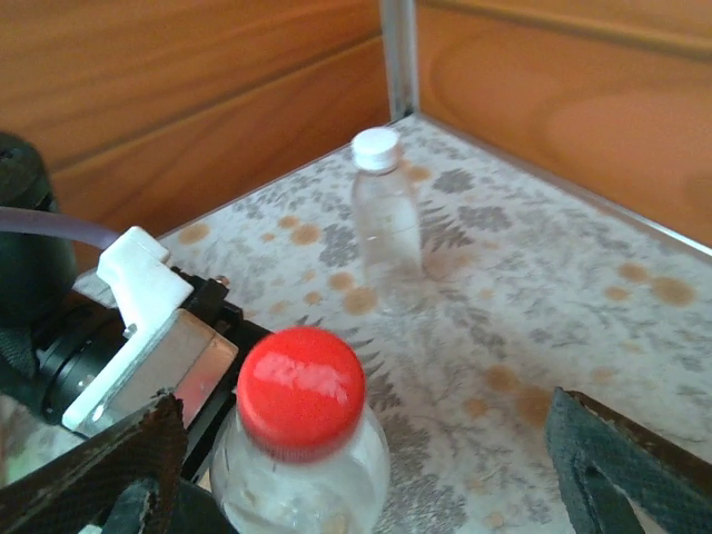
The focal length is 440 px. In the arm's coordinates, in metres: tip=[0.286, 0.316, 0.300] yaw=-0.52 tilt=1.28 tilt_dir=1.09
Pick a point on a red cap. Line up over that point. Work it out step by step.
Red cap: pixel (302, 391)
Going straight down, the gripper lands at: (366, 416)
Error right in the image ~ -0.013 m
Error up in the image ~ 0.003 m
Image right, in the arm's axes = (cos(yaw), sin(yaw)) = (cos(-0.52), sin(-0.52)) = (0.868, -0.497)
Image up, in the arm's axes = (-sin(yaw), cos(yaw)) = (0.497, 0.868)
Move = error right * image right + error up * image up = -0.013 * (0.868, -0.497) + 0.003 * (0.497, 0.868) = (-0.010, 0.009) m
New position = tip + move = (0.286, 0.316) + (-0.010, 0.009) = (0.276, 0.325) m
Distance to move = sqrt((-0.010)**2 + 0.009**2) = 0.013 m
Lined up to begin with (within 0.02 m)? 0.013 < 0.02, so yes
